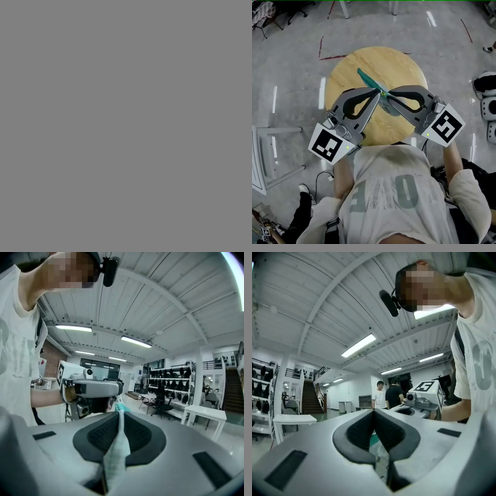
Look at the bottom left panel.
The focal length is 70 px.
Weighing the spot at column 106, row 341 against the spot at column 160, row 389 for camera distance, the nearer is the spot at column 160, row 389.
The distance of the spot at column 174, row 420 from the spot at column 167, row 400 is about 2.5 ft.
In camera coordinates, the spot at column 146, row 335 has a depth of 8.3 ft.
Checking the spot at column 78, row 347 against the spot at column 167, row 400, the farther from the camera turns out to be the spot at column 78, row 347.
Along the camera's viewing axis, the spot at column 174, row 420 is 6.1 ft out.
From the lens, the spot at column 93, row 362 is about 17.1 ft away.
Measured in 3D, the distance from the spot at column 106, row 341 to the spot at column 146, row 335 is 6.2 ft.
